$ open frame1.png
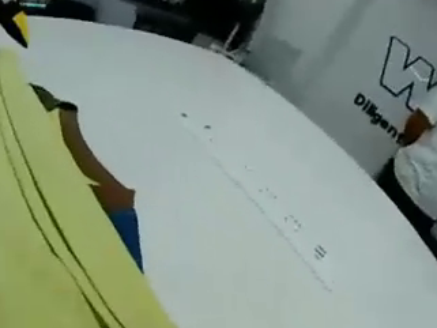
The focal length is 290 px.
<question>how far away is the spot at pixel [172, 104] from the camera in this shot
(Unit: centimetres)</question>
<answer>38.4 centimetres</answer>
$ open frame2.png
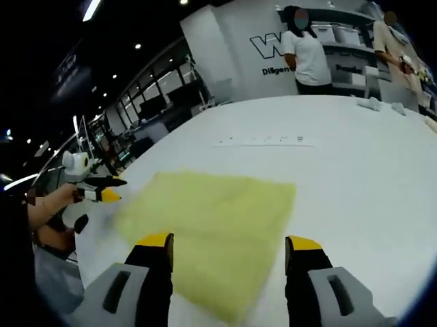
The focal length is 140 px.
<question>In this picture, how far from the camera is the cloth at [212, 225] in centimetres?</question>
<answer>20.2 centimetres</answer>
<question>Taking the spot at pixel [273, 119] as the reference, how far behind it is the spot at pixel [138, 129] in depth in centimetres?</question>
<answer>177.0 centimetres</answer>
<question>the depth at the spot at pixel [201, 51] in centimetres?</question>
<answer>178.3 centimetres</answer>
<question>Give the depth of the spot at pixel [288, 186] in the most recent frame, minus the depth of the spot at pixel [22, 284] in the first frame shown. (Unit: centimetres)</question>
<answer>11.5 centimetres</answer>
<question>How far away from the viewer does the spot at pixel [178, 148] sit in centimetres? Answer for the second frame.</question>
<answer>52.5 centimetres</answer>
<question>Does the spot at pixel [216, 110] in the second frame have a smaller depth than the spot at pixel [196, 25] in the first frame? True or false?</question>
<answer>true</answer>
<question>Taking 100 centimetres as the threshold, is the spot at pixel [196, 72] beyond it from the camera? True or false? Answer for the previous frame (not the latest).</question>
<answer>false</answer>
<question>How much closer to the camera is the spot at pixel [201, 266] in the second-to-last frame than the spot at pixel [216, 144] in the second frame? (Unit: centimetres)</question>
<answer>26.6 centimetres</answer>
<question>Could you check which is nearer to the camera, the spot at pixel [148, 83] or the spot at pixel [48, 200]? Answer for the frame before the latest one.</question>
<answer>the spot at pixel [48, 200]</answer>
